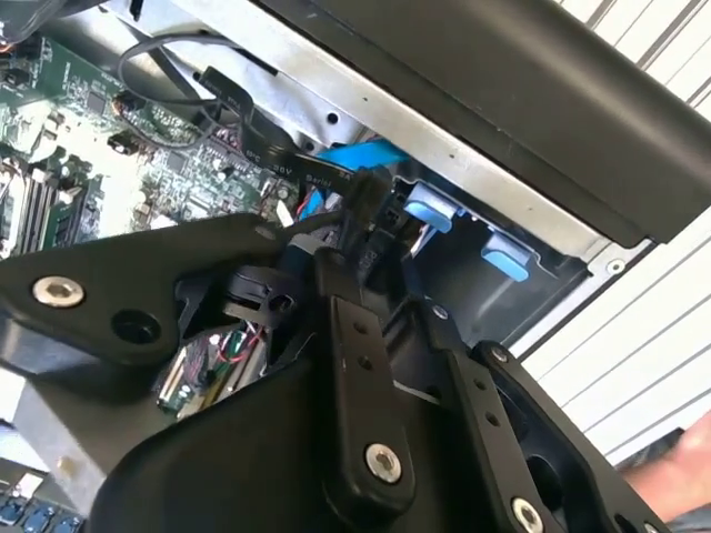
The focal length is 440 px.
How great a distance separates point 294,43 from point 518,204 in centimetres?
7.6

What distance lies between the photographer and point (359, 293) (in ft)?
0.396

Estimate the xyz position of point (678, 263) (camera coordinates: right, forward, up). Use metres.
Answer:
(0.225, 0.301, 0.000)

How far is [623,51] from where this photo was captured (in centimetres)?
23.8

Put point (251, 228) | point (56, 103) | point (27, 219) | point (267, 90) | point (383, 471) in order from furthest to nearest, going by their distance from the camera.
point (27, 219), point (56, 103), point (267, 90), point (251, 228), point (383, 471)

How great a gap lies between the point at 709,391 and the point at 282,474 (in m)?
0.423

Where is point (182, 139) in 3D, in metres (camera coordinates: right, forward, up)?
(-0.112, 0.287, 0.082)

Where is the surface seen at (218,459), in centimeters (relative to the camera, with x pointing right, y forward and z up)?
(-2.0, 6.4, -2.9)

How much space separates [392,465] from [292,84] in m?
0.162

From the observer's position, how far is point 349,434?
70 mm

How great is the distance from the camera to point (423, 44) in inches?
4.29

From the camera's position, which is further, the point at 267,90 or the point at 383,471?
the point at 267,90

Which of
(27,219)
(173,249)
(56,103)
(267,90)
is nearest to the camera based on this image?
(173,249)

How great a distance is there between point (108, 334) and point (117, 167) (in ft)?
0.909

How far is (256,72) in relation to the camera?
0.185 metres

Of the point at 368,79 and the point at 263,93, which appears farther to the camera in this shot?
the point at 263,93

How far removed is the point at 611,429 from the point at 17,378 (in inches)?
17.68

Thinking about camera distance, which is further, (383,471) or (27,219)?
(27,219)

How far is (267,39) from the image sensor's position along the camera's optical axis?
0.372 feet

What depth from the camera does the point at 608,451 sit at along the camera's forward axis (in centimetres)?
40.7

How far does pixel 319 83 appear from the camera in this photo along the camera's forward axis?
11.7 centimetres

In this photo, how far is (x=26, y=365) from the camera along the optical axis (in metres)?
0.067
